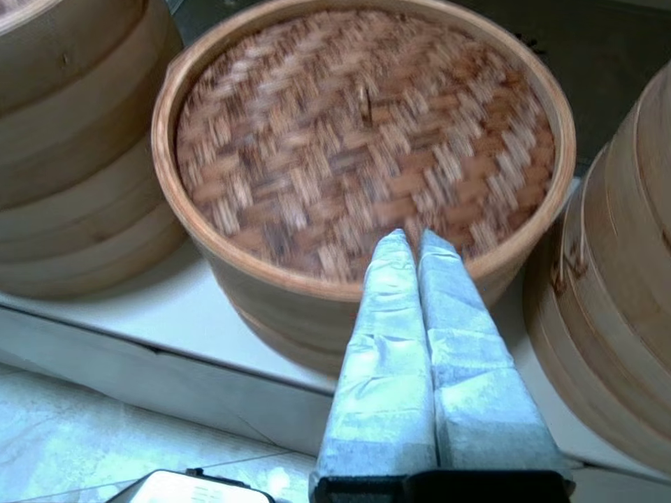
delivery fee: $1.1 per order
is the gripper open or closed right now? closed, or very nearly
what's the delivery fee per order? $1.1
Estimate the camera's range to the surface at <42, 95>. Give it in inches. 10.8
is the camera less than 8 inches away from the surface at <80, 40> No.
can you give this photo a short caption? gripper reaching toward woven bamboo steamers
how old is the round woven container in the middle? i can't tell its age from a photo.
